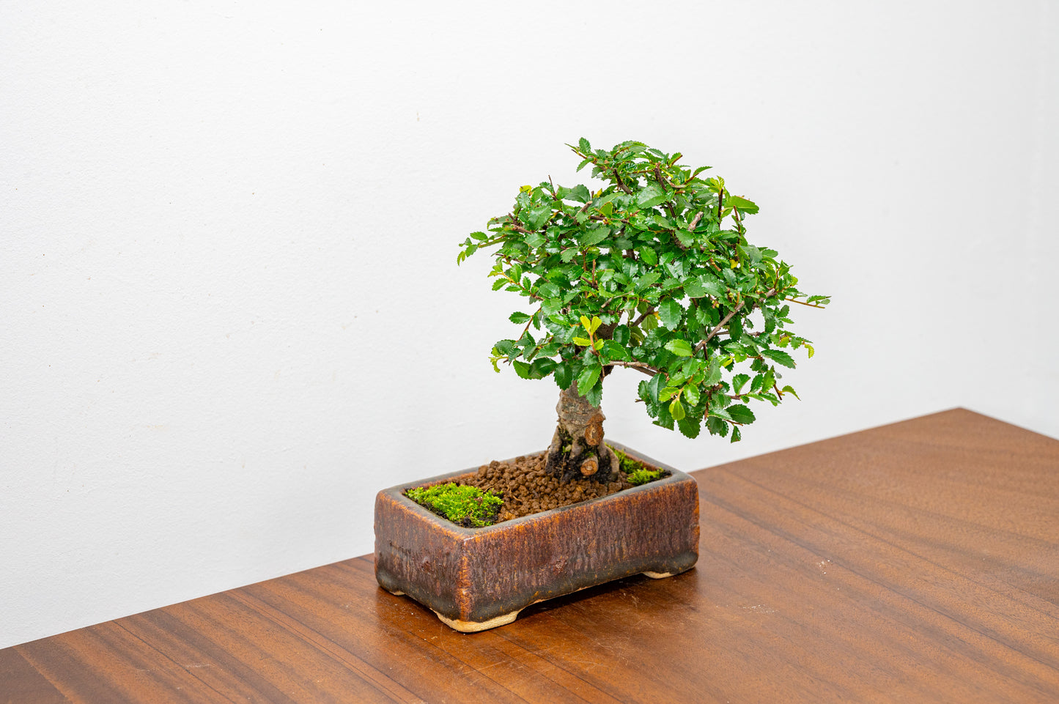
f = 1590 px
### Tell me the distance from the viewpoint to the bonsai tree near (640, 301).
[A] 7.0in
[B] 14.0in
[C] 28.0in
C

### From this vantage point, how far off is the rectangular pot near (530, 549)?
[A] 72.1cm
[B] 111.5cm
A

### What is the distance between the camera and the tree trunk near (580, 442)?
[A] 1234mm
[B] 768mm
B

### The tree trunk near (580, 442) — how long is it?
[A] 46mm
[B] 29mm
A

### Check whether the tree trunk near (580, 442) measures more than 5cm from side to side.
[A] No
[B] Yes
A

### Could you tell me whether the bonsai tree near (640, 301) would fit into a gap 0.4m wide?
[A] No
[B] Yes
B

